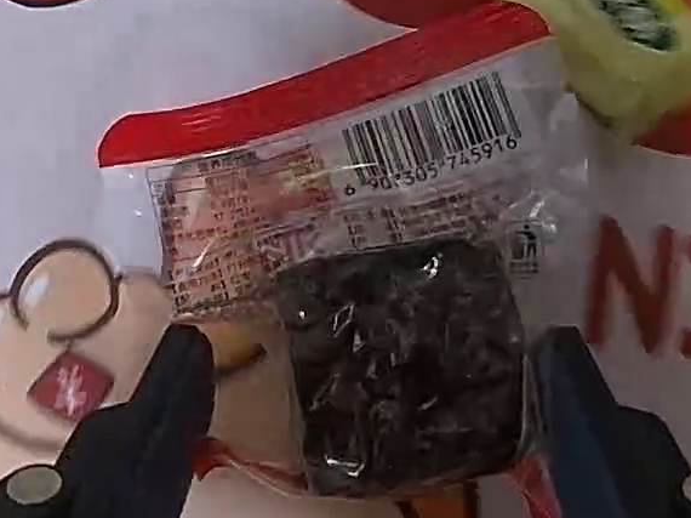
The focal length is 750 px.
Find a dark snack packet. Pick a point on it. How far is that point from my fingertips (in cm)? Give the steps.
Where the fingertips would meet: pixel (358, 350), depth ≈ 13.1 cm
Dark snack packet: pixel (410, 343), depth ≈ 11.5 cm
Forward = object depth − fingertip depth = 11.5 − 13.1 = -1.6 cm
Right of the fingertips ≈ 0.8 cm
Down from the fingertips ≈ -0.5 cm
Distance = √(forward² + right² + down²) = √((-1.6)² + 0.8² + (-0.5)²) = 1.9 cm
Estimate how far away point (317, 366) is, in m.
0.111
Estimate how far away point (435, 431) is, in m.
0.108
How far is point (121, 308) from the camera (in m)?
0.156
